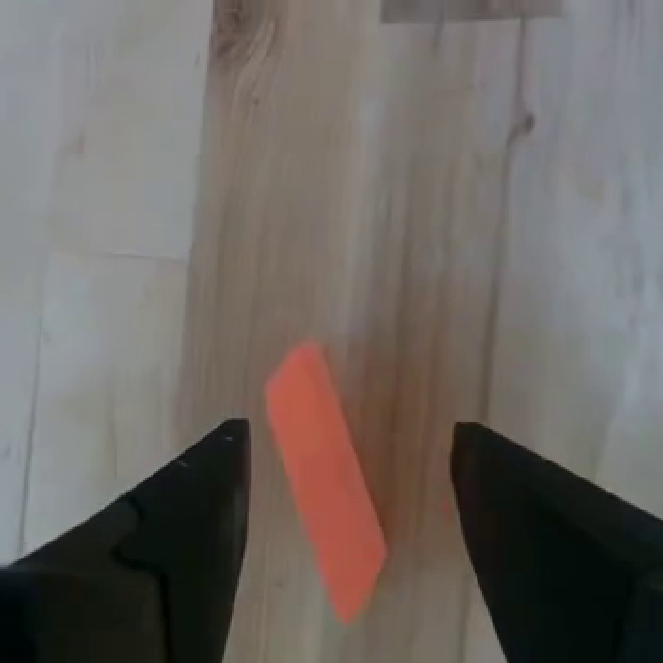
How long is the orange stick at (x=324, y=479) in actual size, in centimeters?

6.3

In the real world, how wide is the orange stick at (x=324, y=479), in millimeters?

18

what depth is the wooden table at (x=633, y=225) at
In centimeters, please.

12.9

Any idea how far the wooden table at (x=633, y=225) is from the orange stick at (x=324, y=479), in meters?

0.089

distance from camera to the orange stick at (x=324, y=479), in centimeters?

14.9

